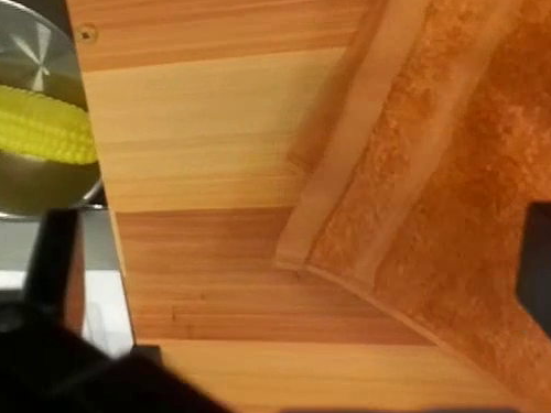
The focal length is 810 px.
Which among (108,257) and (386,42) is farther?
(108,257)

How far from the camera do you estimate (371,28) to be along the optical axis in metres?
0.275

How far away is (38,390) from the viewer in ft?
0.310

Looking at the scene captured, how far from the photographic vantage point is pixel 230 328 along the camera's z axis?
0.339 meters

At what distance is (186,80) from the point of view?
11.62 inches

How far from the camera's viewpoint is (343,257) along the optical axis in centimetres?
29.8

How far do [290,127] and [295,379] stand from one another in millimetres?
111

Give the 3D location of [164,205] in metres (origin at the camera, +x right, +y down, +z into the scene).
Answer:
(-0.044, -0.001, 0.319)

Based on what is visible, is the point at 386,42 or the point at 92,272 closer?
the point at 386,42

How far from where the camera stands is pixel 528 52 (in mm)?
268

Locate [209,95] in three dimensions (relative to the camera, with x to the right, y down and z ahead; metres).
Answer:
(-0.024, -0.041, 0.296)

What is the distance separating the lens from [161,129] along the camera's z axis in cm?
30.5

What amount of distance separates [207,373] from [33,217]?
4.63 inches

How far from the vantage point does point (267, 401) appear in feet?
1.156

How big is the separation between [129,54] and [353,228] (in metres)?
0.104

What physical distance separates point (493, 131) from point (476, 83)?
17mm

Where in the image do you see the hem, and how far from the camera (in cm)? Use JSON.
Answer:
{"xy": [418, 12], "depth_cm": 26.8}
